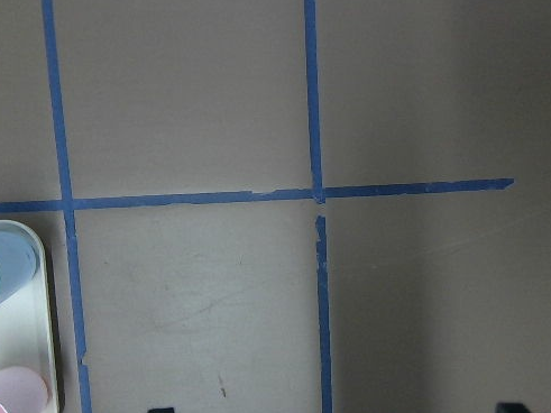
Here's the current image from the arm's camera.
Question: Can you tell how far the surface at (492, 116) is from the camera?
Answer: 19.1 inches

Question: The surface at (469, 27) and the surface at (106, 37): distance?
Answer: 13.2 inches

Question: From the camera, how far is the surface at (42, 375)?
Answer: 20.3 inches

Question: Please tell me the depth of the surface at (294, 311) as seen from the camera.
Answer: 19.9 inches

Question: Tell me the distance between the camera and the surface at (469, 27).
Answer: 18.9 inches

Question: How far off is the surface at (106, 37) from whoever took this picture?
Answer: 19.4 inches

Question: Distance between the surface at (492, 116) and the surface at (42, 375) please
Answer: 19.8 inches

